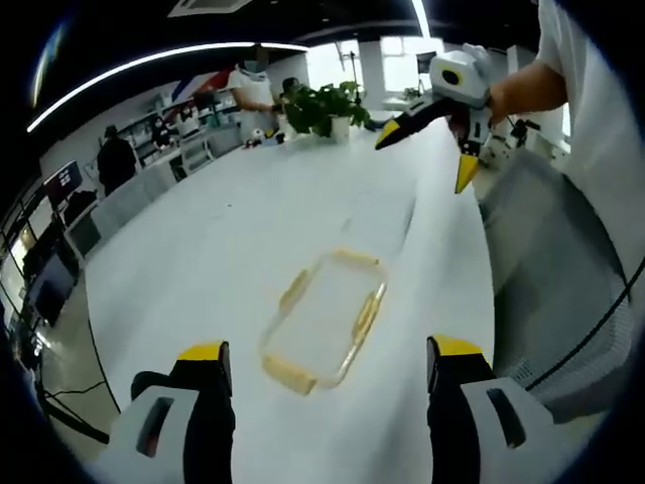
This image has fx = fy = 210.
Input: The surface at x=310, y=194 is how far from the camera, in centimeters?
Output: Close to 49.9 centimeters.
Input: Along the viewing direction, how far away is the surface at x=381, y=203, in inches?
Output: Roughly 17.0 inches from the viewpoint.
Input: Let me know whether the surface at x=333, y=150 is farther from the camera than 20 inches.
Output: yes
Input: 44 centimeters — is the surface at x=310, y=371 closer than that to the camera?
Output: yes
